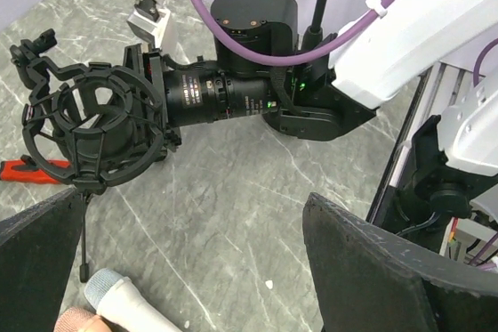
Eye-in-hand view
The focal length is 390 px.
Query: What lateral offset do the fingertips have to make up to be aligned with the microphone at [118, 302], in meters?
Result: Left 0.089 m
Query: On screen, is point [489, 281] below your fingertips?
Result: Yes
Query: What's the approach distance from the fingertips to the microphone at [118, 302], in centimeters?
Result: 5.2 cm
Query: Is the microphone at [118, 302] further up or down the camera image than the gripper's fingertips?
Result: Down
